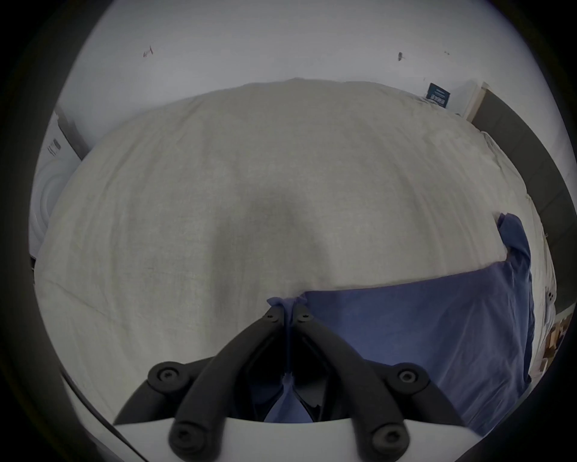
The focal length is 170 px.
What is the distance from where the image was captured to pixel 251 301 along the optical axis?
0.408 ft

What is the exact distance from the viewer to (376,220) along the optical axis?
158 millimetres

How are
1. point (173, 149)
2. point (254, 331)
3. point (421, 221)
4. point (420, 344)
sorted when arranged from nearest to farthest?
point (254, 331) < point (420, 344) < point (421, 221) < point (173, 149)

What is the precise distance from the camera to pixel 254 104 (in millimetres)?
301

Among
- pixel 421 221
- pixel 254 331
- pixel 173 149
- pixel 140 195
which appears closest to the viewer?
pixel 254 331

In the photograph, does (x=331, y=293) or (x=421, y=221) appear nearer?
(x=331, y=293)

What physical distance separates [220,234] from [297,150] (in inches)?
5.69

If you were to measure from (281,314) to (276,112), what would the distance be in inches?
13.05

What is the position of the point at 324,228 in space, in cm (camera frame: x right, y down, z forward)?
(3.2, -0.3, 15.3)

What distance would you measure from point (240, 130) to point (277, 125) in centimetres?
6.2

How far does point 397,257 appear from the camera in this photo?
0.139 meters

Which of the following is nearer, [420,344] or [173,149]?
[420,344]

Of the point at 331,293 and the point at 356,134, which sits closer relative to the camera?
the point at 331,293

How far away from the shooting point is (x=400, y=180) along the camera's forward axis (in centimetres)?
18.6

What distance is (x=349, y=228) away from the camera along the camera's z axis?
0.154 meters

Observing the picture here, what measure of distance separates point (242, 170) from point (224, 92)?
1.408 feet

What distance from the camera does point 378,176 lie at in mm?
187

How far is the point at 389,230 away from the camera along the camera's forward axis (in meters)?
0.152

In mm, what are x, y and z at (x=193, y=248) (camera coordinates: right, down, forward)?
(-89, 16, 144)

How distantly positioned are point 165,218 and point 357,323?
0.216m

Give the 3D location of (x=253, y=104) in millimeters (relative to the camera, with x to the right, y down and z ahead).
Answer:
(-79, -281, 304)

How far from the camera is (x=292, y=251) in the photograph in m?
0.143

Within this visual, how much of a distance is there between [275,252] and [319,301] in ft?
0.179
